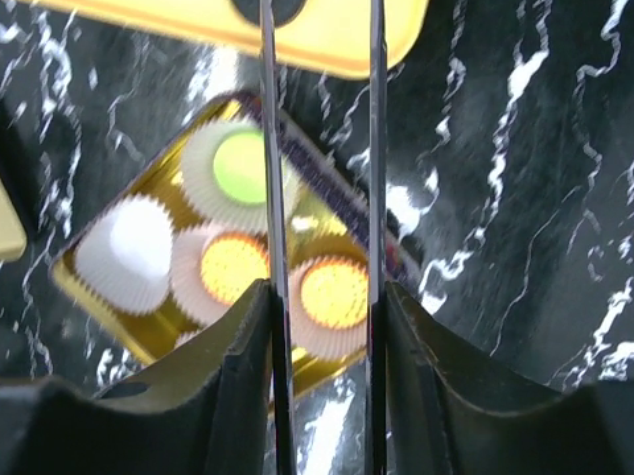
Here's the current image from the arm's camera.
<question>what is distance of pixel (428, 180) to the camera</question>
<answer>0.319 m</answer>
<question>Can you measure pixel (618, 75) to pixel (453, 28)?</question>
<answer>0.096 m</answer>
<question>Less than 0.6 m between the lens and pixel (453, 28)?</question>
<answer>yep</answer>
